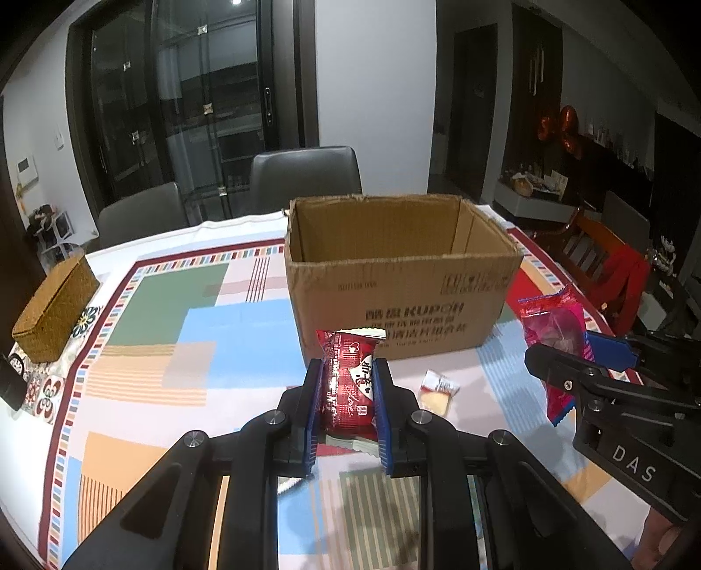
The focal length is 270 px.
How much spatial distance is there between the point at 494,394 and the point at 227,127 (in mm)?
1553

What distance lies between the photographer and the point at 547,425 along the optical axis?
23.0 centimetres

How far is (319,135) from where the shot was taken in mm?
1135

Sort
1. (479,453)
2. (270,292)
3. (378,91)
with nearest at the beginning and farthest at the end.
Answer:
(479,453), (270,292), (378,91)

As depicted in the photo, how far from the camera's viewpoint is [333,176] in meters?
0.84

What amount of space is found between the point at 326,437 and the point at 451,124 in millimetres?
3754

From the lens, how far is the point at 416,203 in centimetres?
32.9

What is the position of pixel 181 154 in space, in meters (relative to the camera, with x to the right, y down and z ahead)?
(-0.943, -0.816, 1.155)

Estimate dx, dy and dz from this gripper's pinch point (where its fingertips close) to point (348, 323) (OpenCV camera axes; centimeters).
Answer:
(0.2, -1.0, 12.6)

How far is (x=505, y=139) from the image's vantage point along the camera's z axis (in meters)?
1.84

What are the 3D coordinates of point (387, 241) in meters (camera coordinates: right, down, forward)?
(0.056, -0.077, 0.363)

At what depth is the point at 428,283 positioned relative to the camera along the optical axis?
0.761ft

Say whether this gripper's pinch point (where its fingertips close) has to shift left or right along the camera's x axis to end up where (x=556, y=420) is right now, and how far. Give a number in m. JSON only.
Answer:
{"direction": "right", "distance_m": 0.114}

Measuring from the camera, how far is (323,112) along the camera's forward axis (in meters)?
1.06

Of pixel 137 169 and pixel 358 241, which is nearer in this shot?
pixel 358 241

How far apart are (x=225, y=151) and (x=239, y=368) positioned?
1.38 m

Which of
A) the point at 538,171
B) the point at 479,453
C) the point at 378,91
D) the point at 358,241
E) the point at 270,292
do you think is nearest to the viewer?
the point at 479,453

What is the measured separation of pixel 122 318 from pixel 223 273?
22.6 centimetres

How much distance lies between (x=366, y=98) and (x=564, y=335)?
133.7 centimetres

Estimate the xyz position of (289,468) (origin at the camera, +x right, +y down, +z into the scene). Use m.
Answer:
(-0.017, 0.049, 0.065)

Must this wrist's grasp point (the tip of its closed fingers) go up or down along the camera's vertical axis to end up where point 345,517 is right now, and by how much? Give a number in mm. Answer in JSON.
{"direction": "down", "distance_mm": 163}

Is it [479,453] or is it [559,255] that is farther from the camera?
[559,255]

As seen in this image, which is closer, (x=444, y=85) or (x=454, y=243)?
(x=454, y=243)

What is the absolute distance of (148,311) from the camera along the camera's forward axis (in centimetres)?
38.5

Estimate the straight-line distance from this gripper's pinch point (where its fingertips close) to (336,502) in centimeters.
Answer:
16.6

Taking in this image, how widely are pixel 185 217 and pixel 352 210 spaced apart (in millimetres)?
628

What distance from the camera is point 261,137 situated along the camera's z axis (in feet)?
3.93
